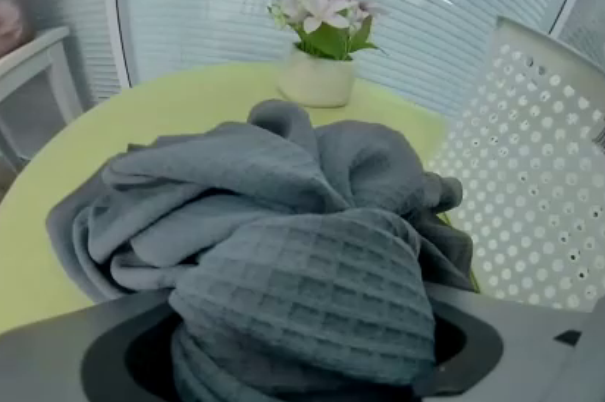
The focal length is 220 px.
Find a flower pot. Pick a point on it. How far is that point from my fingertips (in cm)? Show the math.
Where the fingertips would meet: at (314, 275), depth ≈ 11.0 cm
Flower pot: at (317, 74), depth ≈ 30.8 cm
Ahead = object depth - fingertip depth = 30.8 - 11.0 = 19.8 cm
Right of the fingertips ≈ 2.0 cm
Down from the fingertips ≈ -20.1 cm
Straight-line distance = √(ahead² + right² + down²) = √(19.8² + 2.0² + (-20.1)²) = 28.3 cm
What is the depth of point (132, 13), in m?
0.40
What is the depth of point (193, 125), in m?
0.26
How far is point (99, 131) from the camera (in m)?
0.22
